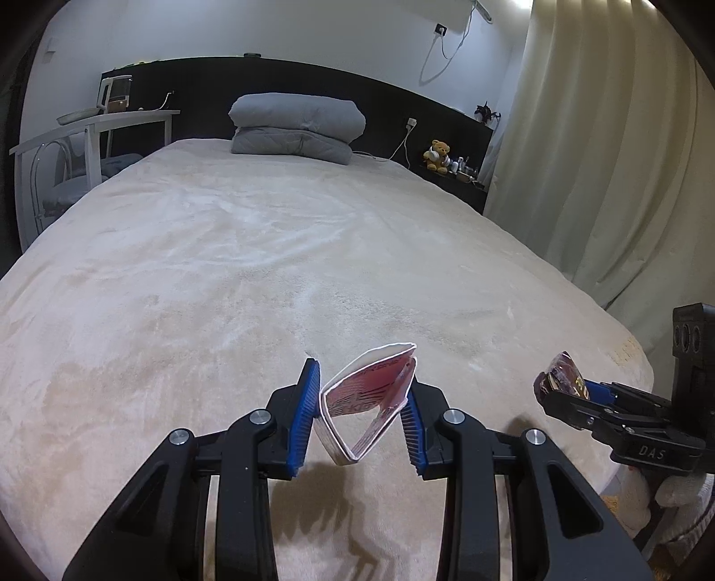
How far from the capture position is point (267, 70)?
3.917ft

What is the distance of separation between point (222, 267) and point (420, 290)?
267mm

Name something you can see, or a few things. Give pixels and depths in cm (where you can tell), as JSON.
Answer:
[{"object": "red package", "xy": [564, 373], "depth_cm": 15.3}, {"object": "teddy bear", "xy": [437, 154], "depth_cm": 178.3}, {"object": "cream blanket", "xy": [268, 268], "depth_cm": 33.1}, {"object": "folded grey duvet", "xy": [295, 123], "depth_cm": 110.9}, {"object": "empty pink-and-white carton", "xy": [371, 398]}]

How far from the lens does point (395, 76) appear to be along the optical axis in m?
1.47

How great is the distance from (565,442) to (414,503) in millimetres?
208

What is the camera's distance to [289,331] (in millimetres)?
263

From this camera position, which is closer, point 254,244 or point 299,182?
point 254,244

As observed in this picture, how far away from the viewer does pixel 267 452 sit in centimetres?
6.6

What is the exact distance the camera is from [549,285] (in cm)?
57.3

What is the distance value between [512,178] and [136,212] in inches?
80.87

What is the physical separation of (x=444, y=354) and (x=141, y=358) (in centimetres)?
29.9

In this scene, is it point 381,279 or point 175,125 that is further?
point 175,125

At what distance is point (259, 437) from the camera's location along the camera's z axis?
6.9cm

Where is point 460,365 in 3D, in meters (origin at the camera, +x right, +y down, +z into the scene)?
(0.109, 0.073, 0.278)

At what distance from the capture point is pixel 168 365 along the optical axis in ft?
0.61

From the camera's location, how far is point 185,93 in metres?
1.08

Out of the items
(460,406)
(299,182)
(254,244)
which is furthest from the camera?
(299,182)

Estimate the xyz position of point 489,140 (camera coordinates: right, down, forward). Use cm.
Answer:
(112.7, -137.1, 191.3)
